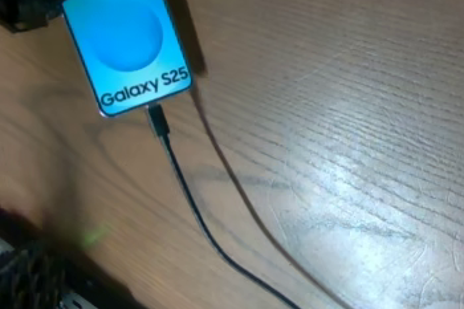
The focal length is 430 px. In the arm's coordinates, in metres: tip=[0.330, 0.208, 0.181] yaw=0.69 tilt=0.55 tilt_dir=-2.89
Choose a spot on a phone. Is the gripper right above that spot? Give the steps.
Phone: pixel (117, 15)
Spot straight below the gripper: (406, 108)
Error right in the image ≈ -0.183 m
Error up in the image ≈ 0.054 m
Image right, in the arm's axes = (cos(yaw), sin(yaw)) = (cos(0.69), sin(0.69)) = (0.771, 0.637)
Image up, in the arm's axes = (-sin(yaw), cos(yaw)) = (-0.637, 0.771)
Move = error right * image right + error up * image up = -0.183 * (0.771, 0.637) + 0.054 * (-0.637, 0.771) = (-0.175, -0.075) m
Target = tip + move = (0.330, 0.208) + (-0.175, -0.075) = (0.155, 0.133) m
Length of the move = sqrt((-0.175)^2 + (-0.075)^2) = 0.190 m
Lined up (within 0.02 m)? 0.190 >= 0.02, so no
